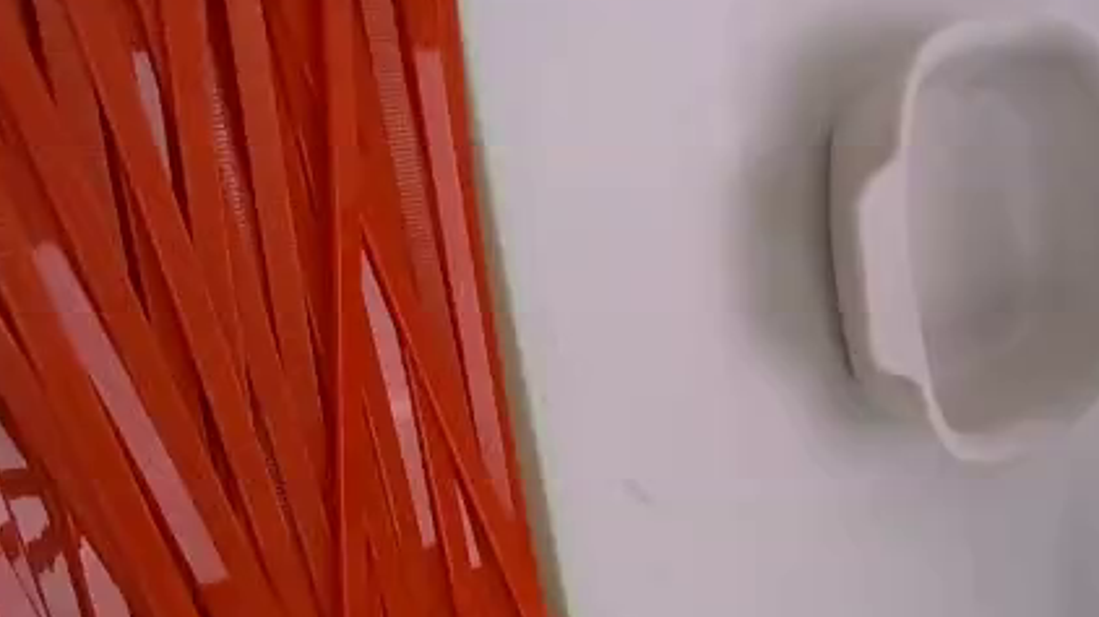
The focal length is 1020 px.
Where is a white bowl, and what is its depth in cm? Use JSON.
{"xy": [993, 162], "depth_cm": 42.0}
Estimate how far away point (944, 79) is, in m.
0.370
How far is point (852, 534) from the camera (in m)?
0.355
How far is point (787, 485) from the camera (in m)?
0.326
